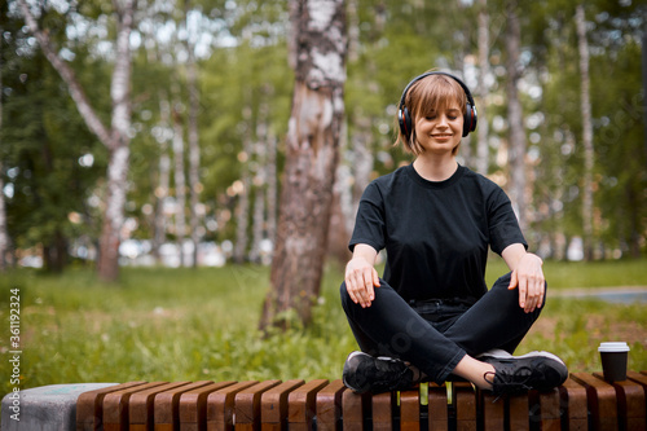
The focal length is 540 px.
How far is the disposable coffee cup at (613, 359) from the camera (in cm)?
233.4
